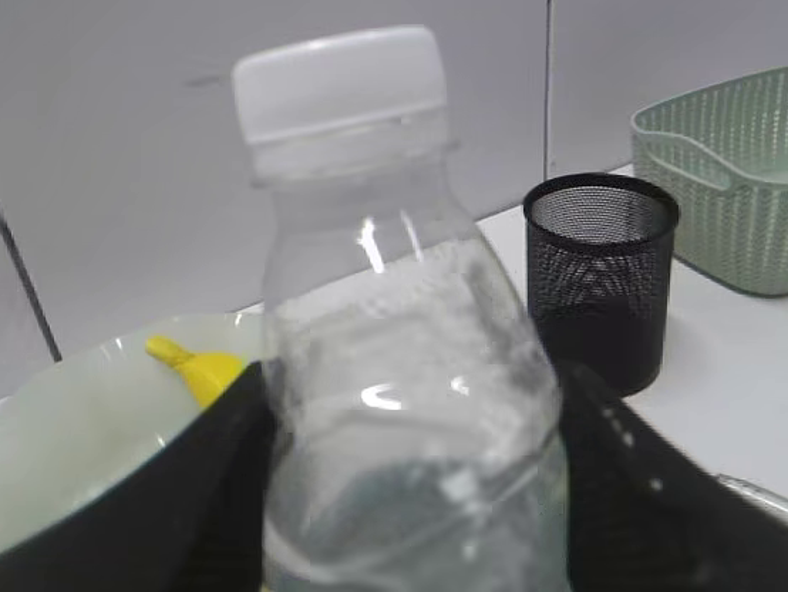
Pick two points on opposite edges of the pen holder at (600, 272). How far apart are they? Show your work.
Physical span ≈ 7.3 cm
Edges: (528, 274), (669, 291)
Span in pixels = √((669 - 528)² + (291 - 274)²) = 142 px
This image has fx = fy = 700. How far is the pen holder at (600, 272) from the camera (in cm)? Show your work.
Distance = focal length · physical span / span in pixels = 700 · 7.3 / 142 = 36.0 cm
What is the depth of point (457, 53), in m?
0.505
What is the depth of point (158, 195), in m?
0.438
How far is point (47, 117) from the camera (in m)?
0.388
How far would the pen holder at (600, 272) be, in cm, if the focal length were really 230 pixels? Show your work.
Distance = focal length · physical span / span in pixels = 230 · 7.3 / 142 = 11.8 cm
